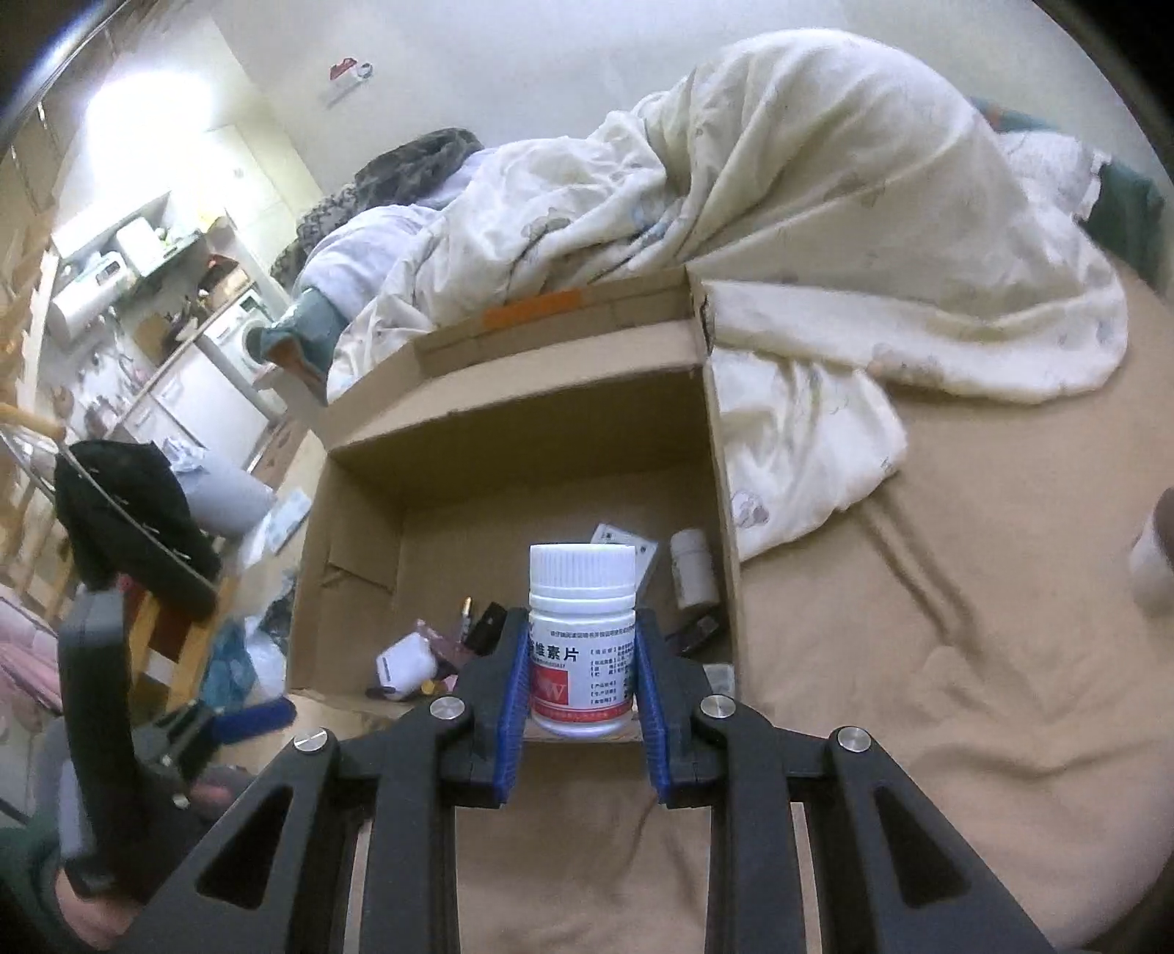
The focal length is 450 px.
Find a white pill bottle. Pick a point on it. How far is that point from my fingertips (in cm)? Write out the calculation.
Where the fingertips would meet: at (587, 633), depth ≈ 12.9 cm
White pill bottle: at (582, 638), depth ≈ 10.3 cm
Forward = object depth - fingertip depth = 10.3 - 12.9 = -2.6 cm
Right of the fingertips ≈ -0.1 cm
Down from the fingertips ≈ -0.6 cm
Distance = √(forward² + right² + down²) = √((-2.6)² + (-0.1)² + (-0.6)²) = 2.7 cm
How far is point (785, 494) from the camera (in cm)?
28.8
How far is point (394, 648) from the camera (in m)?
0.323
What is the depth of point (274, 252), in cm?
227.7
